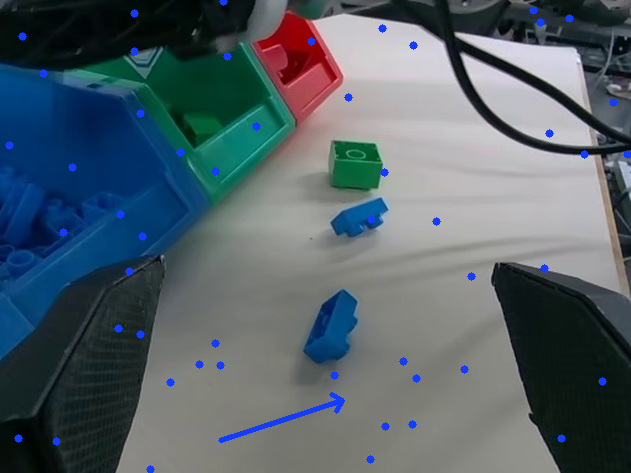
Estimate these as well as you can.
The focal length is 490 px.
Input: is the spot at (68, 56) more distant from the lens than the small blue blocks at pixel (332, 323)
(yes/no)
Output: no
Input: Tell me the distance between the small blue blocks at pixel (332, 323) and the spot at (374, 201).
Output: About 0.110m, straight-line.
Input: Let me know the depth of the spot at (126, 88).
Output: The depth is 0.232m.
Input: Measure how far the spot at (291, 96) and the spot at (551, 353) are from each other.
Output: It comes to 0.316m.
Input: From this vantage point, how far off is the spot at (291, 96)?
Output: Roughly 0.367m from the viewpoint.
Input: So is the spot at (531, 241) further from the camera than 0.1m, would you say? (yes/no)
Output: yes
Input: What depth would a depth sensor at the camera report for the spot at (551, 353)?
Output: 0.082m, roughly.
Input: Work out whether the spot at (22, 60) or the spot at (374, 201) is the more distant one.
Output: That would be the spot at (374, 201).
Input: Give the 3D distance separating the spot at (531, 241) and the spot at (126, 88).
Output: Around 0.249m.
